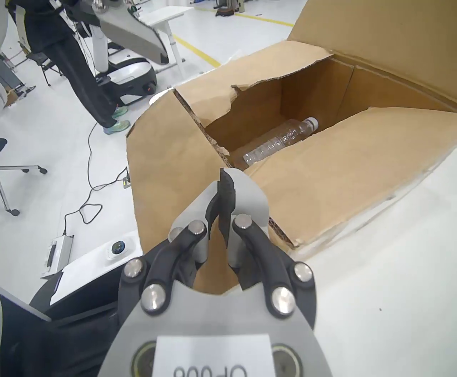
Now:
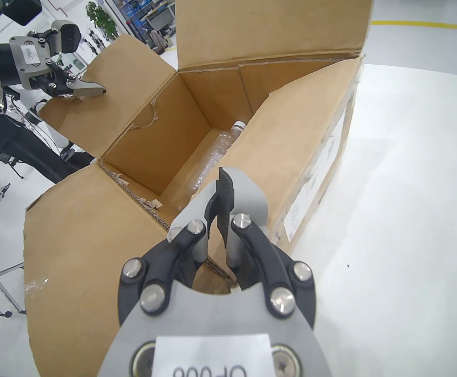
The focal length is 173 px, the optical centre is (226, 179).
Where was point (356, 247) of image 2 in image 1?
[391, 302]
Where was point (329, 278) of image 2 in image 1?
[355, 320]
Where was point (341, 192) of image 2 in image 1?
[395, 245]
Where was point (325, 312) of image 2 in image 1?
[341, 349]
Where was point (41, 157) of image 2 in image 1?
[78, 72]
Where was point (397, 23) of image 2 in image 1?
out of view
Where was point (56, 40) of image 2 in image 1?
out of view
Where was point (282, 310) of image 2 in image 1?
on the gripper
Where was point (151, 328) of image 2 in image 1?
on the gripper
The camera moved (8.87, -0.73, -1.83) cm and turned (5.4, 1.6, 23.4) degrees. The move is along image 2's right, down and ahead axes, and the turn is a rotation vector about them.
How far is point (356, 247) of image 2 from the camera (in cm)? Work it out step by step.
Match in image 1: (391, 302)
Lens distortion: too large to triangulate
Estimated depth ≈ 20.9 cm
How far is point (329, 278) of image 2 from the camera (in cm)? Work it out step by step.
Match in image 1: (355, 320)
Lens distortion: too large to triangulate
Estimated depth ≈ 20.4 cm
